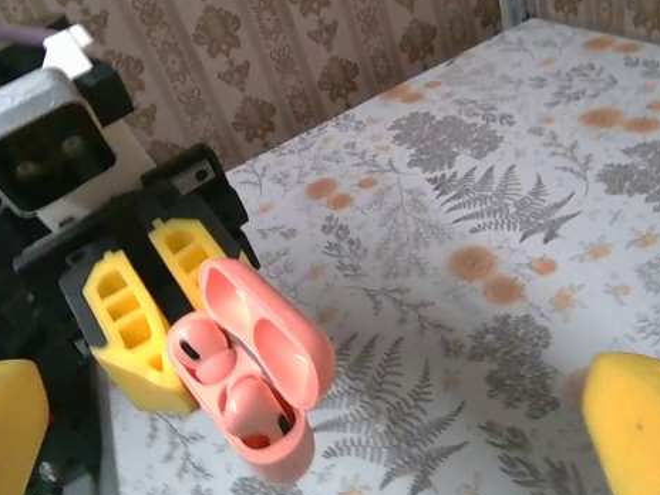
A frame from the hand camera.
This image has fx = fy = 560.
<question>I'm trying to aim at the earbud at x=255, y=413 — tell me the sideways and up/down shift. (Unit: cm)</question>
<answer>1.5 left, 5.0 down</answer>
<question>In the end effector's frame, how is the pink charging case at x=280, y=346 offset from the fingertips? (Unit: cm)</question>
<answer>0.9 left, 4.1 down, 5.4 forward</answer>
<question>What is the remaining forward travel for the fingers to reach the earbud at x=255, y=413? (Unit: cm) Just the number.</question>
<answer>3.8</answer>
